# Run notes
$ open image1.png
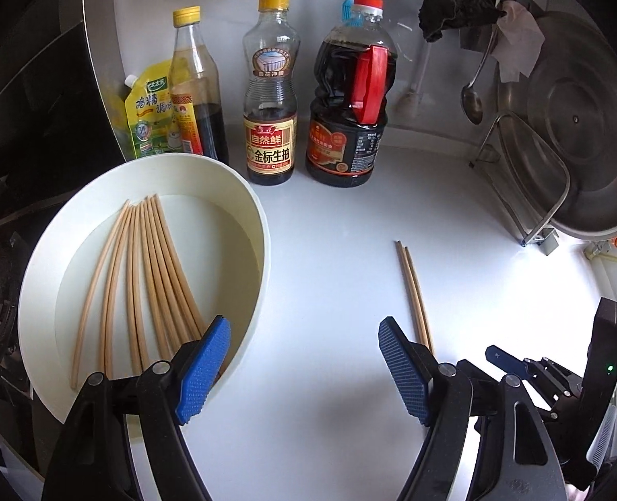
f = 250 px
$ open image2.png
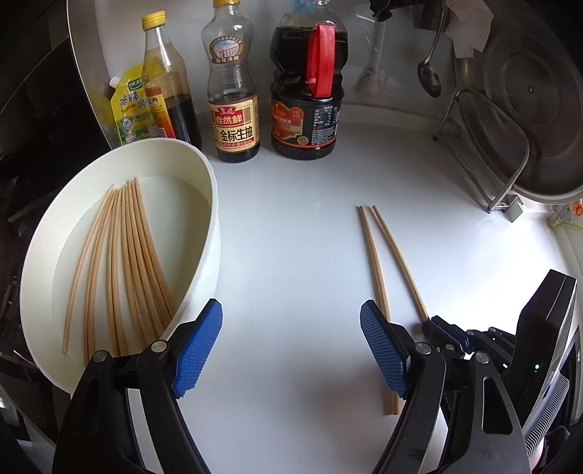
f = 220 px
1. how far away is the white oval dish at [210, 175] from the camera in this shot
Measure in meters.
0.178 m
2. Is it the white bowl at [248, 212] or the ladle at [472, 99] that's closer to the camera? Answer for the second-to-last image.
the white bowl
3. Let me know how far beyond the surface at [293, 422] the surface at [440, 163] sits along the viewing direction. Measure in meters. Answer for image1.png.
0.245 m
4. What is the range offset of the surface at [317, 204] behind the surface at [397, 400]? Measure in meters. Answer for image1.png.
0.130 m
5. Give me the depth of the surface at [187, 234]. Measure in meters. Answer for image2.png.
0.214 m
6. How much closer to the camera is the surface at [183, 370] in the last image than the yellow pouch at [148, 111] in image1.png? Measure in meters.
0.221 m
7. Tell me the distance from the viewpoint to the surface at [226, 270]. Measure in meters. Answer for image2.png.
0.222 m
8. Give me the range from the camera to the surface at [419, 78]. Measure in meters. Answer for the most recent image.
0.250 m
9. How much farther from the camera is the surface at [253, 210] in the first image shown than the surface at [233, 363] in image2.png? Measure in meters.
0.033 m
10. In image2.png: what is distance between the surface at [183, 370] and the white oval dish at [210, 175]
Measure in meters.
0.157 m
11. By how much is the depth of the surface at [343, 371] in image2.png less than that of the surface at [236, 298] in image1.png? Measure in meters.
0.036 m
